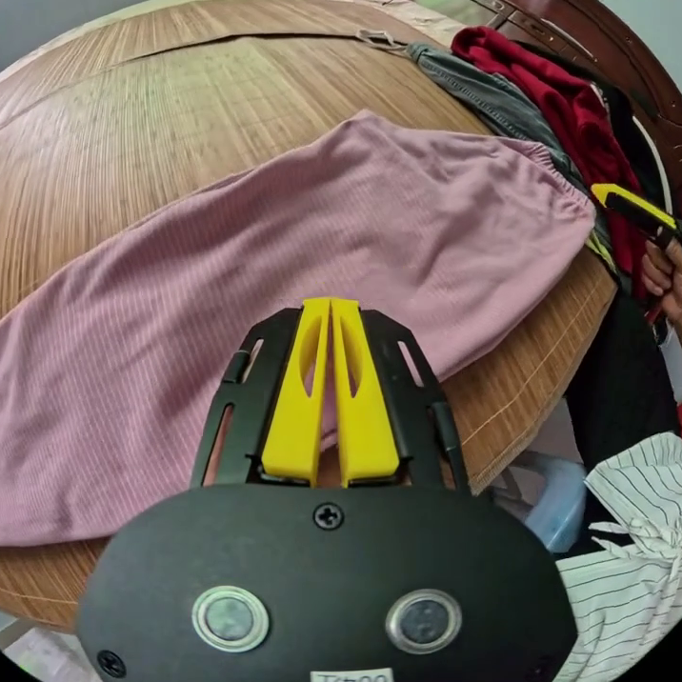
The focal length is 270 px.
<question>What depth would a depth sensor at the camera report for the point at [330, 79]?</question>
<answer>30.4 cm.</answer>
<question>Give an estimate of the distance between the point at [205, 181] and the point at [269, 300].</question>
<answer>15.1 cm.</answer>
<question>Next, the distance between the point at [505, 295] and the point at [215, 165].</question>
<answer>32.1 cm.</answer>
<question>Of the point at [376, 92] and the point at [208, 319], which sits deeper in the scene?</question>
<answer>The point at [376, 92].</answer>
